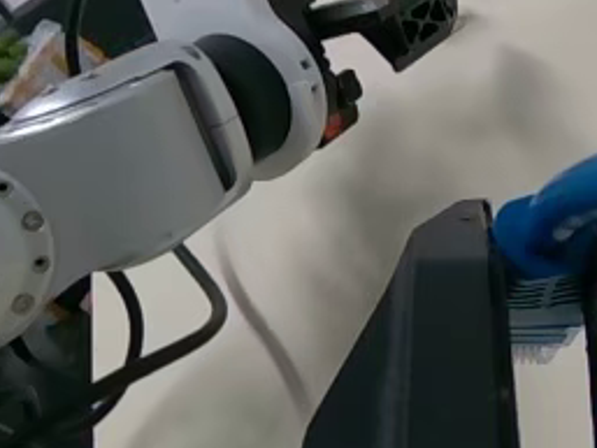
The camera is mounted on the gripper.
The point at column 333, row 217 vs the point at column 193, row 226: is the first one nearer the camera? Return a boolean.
false

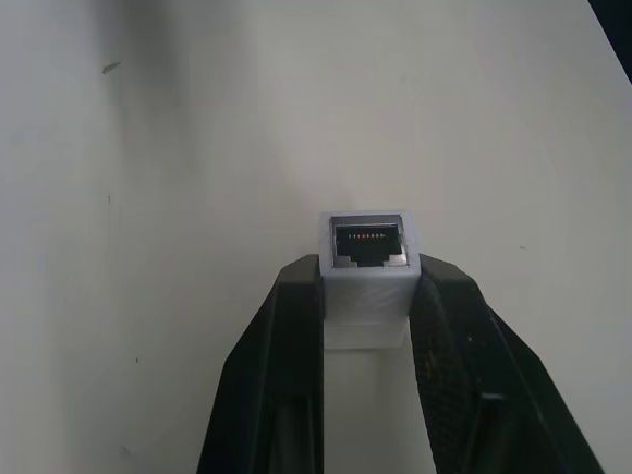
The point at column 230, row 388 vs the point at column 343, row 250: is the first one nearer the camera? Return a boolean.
true

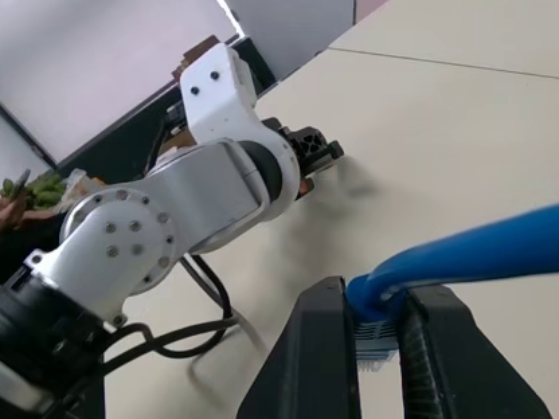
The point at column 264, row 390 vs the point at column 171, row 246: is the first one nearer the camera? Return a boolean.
true

